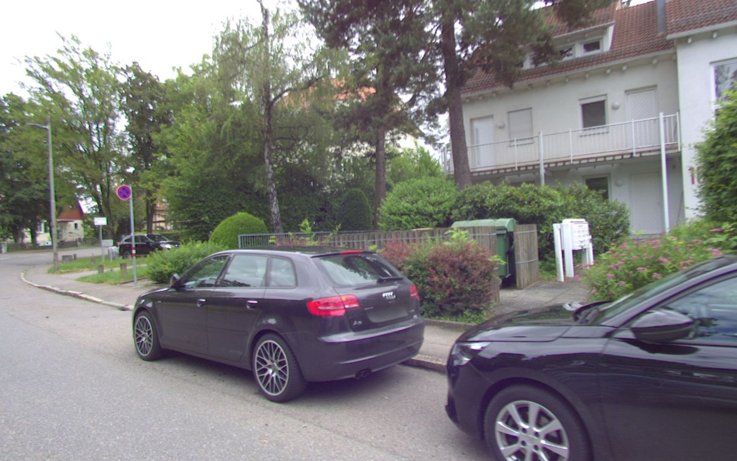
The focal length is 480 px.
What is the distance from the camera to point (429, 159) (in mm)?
42009

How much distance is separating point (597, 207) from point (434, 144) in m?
17.6

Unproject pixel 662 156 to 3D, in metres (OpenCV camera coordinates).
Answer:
(9.16, -2.25, 15.25)

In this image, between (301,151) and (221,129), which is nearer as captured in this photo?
(221,129)

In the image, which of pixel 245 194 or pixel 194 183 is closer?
pixel 194 183

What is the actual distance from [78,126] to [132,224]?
4149 centimetres

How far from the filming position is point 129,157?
39.6 m

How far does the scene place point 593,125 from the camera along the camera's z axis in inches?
697

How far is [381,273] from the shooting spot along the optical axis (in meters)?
4.61

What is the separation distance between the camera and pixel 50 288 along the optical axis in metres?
15.5

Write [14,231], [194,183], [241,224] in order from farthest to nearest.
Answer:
[14,231] > [194,183] > [241,224]

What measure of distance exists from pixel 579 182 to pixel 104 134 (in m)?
34.7

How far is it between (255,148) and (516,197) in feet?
39.9

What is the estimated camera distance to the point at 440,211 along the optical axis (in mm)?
12601

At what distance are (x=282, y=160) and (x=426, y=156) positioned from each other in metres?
20.9

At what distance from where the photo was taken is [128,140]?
136 feet

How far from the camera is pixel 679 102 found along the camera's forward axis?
16.3 metres

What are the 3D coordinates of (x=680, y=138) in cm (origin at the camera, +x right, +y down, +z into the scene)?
(967, -278, 1522)

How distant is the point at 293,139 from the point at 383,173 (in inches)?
299

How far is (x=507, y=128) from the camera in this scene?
1925 centimetres

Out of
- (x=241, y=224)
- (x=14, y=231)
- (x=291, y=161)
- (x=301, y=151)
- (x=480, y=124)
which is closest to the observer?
(x=241, y=224)

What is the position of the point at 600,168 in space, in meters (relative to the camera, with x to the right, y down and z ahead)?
(8.32, -2.17, 17.55)

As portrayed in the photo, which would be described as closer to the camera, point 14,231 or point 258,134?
point 258,134
